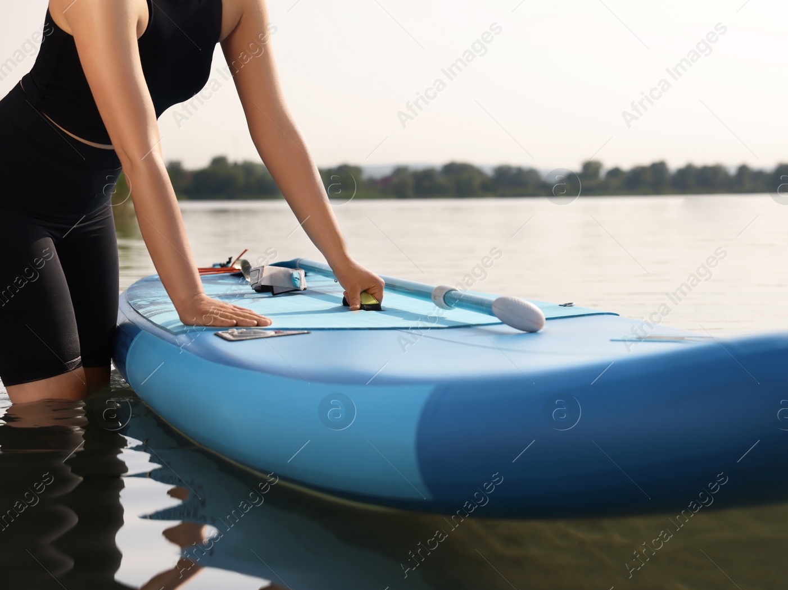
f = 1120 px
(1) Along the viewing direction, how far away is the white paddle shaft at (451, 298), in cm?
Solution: 177.4
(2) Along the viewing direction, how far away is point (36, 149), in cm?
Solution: 167.7
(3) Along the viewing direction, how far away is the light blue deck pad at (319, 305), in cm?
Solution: 192.8
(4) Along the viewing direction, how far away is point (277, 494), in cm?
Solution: 154.1
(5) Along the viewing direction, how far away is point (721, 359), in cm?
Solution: 127.5
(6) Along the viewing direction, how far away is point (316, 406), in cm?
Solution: 142.8
